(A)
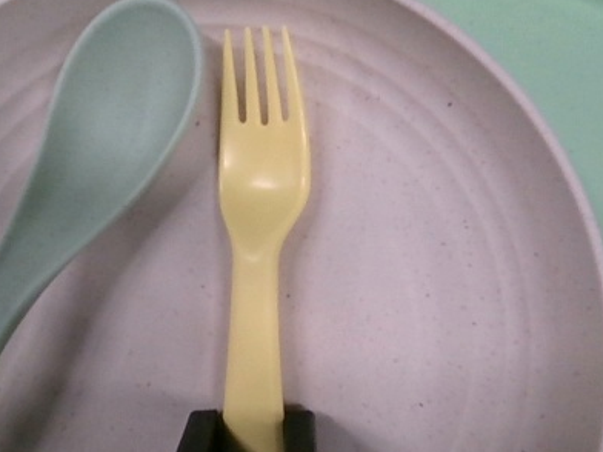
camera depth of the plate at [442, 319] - 16 centimeters
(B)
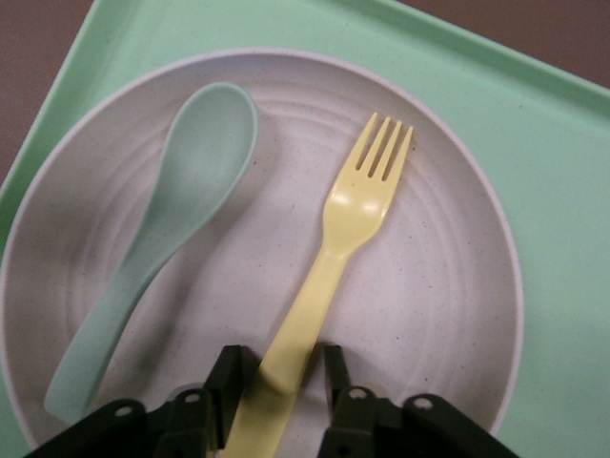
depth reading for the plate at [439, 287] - 16 centimeters
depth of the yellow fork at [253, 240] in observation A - 16 centimeters
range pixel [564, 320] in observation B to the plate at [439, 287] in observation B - 6 centimeters
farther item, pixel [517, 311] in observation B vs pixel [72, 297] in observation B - pixel [72, 297] in observation B
